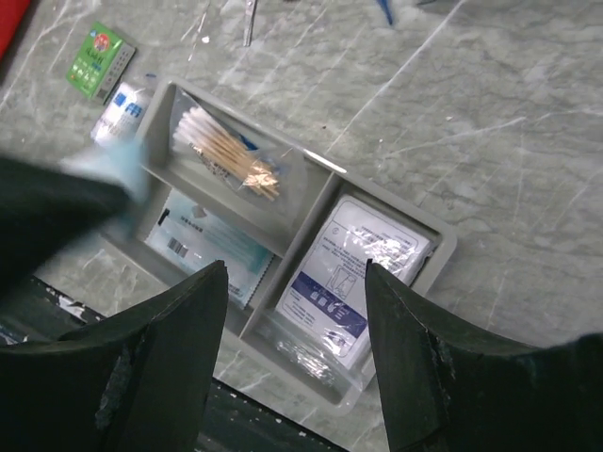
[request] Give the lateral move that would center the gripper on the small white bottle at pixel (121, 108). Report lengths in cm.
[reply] left: 14.1 cm
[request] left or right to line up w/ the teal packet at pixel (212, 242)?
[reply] left
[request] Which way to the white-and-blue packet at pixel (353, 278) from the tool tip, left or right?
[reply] right
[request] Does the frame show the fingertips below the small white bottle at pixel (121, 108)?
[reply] yes
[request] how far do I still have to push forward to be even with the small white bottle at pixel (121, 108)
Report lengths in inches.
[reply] 6.6 in
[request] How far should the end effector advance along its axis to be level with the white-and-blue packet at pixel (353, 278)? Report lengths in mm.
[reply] 44 mm
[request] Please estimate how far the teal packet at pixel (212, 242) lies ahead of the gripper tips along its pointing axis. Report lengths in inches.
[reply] 3.7 in
